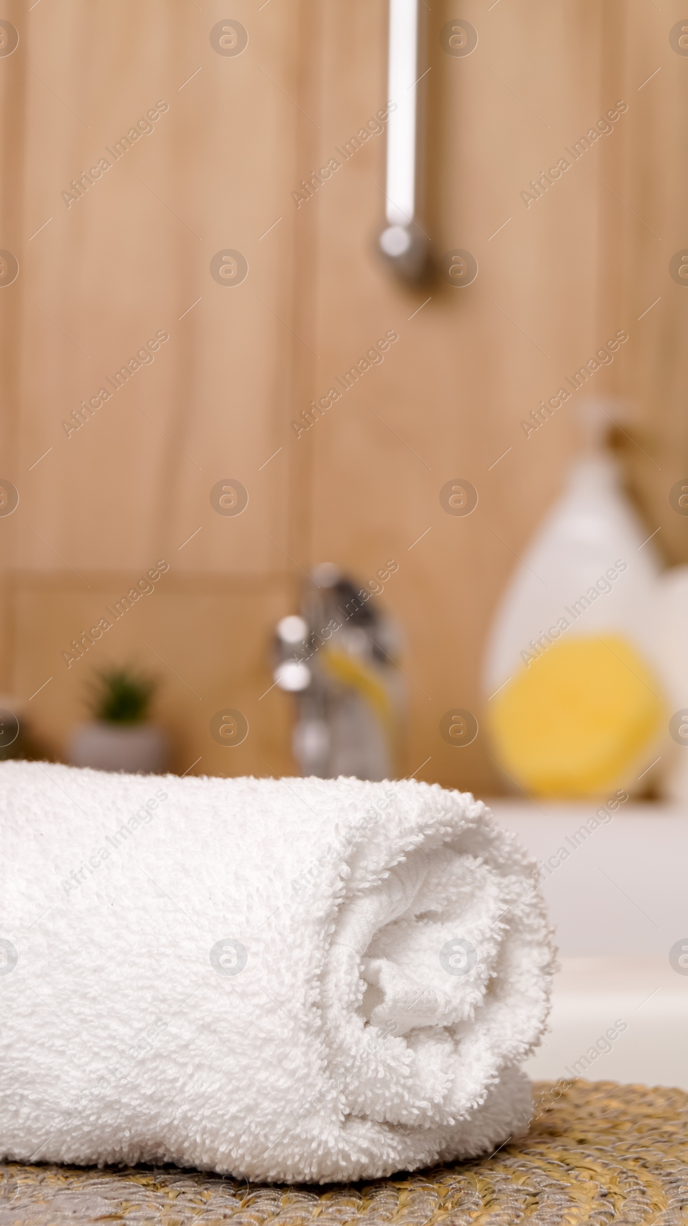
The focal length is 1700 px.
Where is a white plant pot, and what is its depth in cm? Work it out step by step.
Position in the image: (119, 747)
Opposite edges: (69, 743), (168, 751)
Size in pixels = √((168 − 69)² + (751 − 743)²) = 99 px
Real size ≈ 5.4 cm
Depth = focal length × real size / size in pixels = 1700 × 5.4 / 99 = 92.7 cm
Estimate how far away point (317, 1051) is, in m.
0.469
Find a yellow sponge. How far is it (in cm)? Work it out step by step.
Position in the image: (577, 717)
Opposite edges: (505, 769), (646, 666)
Size in pixels = √((646 − 505)² + (769 − 666)²) = 175 px
Real size ≈ 8.9 cm
Depth = focal length × real size / size in pixels = 1700 × 8.9 / 175 = 86.5 cm
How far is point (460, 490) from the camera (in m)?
0.933
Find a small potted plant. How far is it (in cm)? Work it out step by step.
Position in the image: (120, 726)
Opposite edges: (120, 668), (120, 769)
Size in pixels = 769 − 668 = 101 px
Real size ≈ 5.5 cm
Depth = focal length × real size / size in pixels = 1700 × 5.5 / 101 = 92.6 cm
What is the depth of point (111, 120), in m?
0.967
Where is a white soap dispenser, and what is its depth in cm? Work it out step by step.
Position in the image: (577, 639)
Opposite edges: (562, 797), (599, 400)
Size in pixels = √((599 − 562)² + (797 − 400)²) = 399 px
Real size ≈ 20.7 cm
Depth = focal length × real size / size in pixels = 1700 × 20.7 / 399 = 88.2 cm
